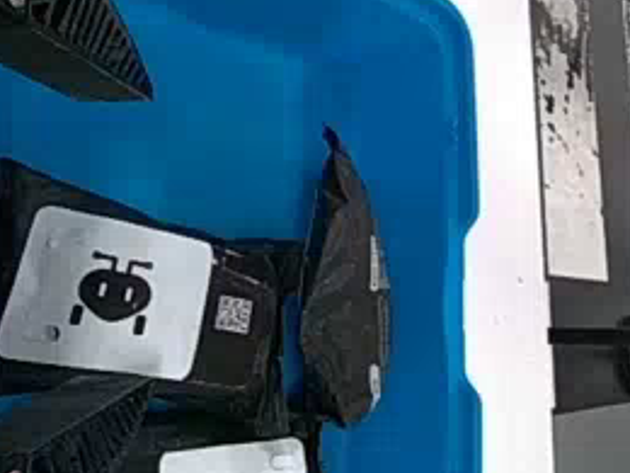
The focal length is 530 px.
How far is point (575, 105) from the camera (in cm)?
202.6
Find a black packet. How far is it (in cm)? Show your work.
Position in the image: (345, 321)
Opposite edges: (304, 277), (386, 277)
Span in pixels = 386 − 304 = 82 px
Real span ≈ 3.8 cm
Depth = focal length × real span / span in pixels = 530 × 3.8 / 82 = 24.6 cm
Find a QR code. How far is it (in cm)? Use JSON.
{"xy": [233, 306], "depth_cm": 21.7}
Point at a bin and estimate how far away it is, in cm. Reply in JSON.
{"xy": [299, 40], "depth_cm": 28.7}
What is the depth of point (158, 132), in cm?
25.0
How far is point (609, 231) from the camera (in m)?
2.05
